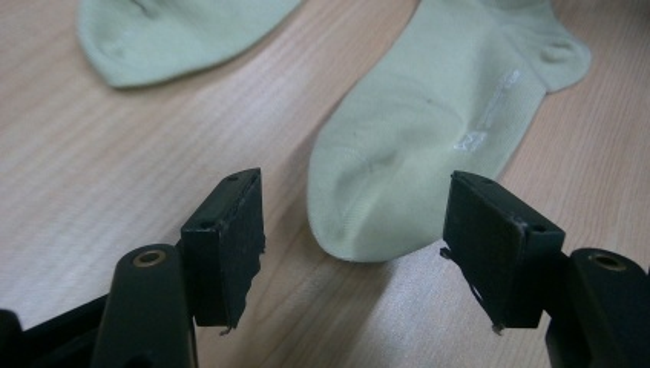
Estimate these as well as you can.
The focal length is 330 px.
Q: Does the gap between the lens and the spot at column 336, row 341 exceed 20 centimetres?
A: No.
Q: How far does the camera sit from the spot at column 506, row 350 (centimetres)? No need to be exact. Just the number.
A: 12
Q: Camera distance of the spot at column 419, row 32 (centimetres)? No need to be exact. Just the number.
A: 17
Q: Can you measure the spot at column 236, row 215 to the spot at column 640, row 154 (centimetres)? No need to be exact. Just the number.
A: 20
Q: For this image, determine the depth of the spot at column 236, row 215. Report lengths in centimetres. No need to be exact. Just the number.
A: 8
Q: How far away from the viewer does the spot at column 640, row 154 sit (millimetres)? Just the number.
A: 167
